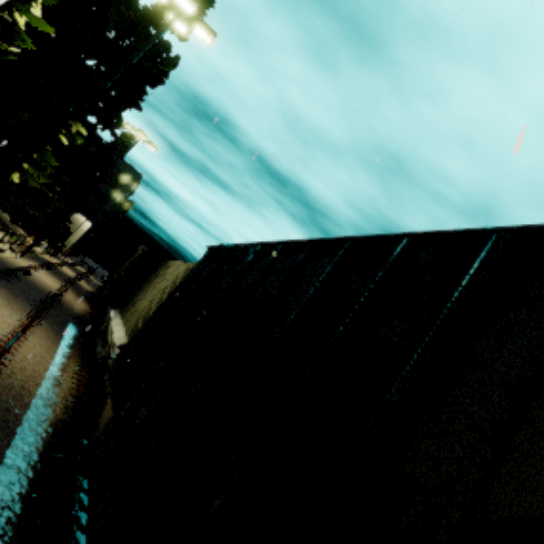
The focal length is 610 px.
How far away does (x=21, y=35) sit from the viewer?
50.3ft

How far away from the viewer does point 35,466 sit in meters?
10.4

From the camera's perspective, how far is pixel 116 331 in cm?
1801

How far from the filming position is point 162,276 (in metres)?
20.6

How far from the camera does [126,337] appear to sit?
16.3m

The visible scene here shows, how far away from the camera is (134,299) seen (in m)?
22.9

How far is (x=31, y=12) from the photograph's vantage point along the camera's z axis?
15.9 m

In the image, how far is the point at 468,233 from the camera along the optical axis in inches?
145
